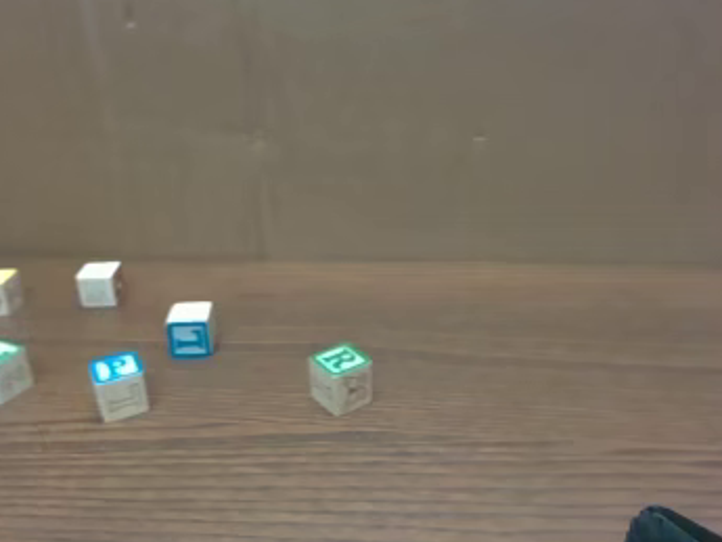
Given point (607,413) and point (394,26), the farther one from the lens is point (394,26).
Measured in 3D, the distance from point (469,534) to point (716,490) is thirteen centimetres.
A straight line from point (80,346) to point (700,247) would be fifty-one centimetres long.
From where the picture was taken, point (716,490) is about thirty-six centimetres away.
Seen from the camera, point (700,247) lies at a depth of sixty centimetres.
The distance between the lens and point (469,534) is thirty-three centimetres.
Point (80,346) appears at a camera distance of fifty centimetres.
